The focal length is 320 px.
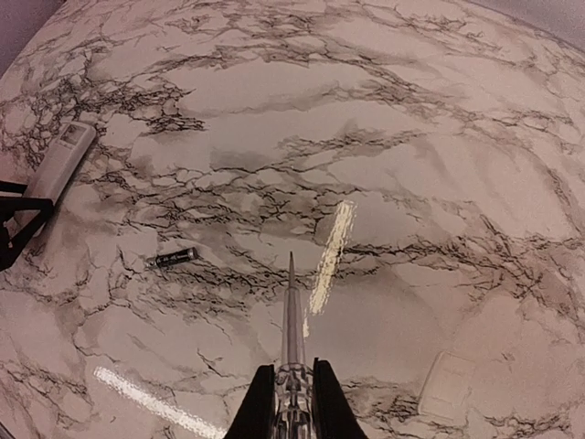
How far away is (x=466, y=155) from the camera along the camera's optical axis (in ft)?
0.796

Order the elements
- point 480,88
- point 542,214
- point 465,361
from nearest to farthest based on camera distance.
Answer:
point 465,361, point 542,214, point 480,88

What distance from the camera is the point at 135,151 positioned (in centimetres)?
28.2

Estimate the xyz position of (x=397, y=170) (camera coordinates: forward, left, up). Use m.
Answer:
(0.245, -0.091, 0.038)

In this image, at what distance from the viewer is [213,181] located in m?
0.260

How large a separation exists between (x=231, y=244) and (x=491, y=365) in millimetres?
222

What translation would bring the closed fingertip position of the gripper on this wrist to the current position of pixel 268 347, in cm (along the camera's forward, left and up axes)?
(11.6, 1.4, -4.0)

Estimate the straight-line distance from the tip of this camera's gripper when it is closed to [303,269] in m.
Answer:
0.134

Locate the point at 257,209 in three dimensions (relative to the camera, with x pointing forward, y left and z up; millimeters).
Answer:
(246, 22, 6)

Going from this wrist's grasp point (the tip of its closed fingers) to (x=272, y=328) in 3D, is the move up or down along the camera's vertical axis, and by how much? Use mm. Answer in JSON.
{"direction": "down", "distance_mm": 28}

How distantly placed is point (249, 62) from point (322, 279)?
23.2cm

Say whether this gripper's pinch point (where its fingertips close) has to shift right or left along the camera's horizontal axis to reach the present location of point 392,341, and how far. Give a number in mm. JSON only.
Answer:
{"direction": "right", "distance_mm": 73}

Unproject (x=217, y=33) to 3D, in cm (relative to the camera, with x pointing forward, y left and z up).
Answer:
(33.2, 8.3, 22.2)

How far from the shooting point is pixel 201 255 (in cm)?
23.8

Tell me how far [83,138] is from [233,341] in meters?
0.259

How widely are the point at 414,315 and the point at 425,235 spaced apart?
0.061 m

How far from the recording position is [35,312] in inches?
9.28

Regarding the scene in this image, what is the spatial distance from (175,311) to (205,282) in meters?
0.034

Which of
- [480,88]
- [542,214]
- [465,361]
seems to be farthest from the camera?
[480,88]

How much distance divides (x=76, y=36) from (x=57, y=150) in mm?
278

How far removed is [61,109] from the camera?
0.327 meters

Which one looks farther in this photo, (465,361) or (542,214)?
(542,214)

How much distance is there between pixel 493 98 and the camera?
262mm

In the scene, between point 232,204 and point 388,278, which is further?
point 232,204

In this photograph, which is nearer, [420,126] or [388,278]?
[388,278]

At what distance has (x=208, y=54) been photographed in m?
0.318

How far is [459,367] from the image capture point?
0.615 ft
